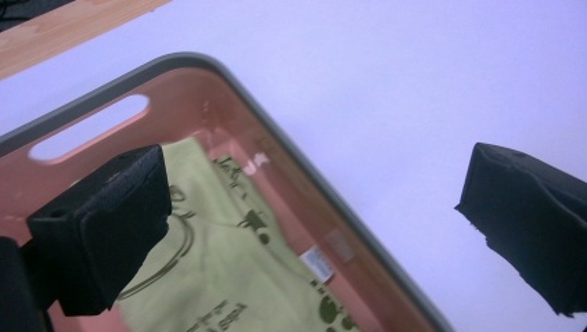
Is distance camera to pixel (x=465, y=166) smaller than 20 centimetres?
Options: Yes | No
No
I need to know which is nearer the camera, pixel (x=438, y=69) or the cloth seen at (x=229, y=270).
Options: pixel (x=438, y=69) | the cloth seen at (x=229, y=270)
the cloth seen at (x=229, y=270)
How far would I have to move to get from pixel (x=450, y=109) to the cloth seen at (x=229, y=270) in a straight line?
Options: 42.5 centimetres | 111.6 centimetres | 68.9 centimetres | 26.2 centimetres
26.2 centimetres
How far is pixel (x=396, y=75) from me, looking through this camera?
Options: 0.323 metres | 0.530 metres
0.323 metres
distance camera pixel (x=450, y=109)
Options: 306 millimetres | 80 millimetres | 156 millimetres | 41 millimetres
306 millimetres
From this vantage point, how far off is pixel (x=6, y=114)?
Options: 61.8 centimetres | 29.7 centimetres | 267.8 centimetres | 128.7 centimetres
29.7 centimetres
